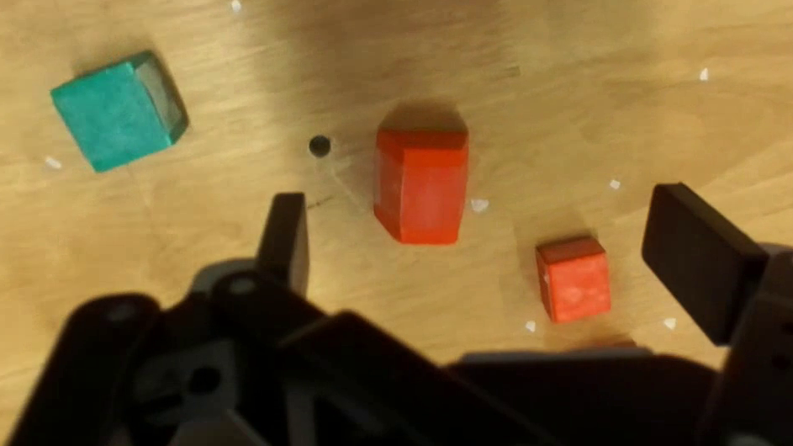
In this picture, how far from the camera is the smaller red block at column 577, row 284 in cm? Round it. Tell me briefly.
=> 28 cm, roughly.
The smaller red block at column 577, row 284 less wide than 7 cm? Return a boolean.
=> true
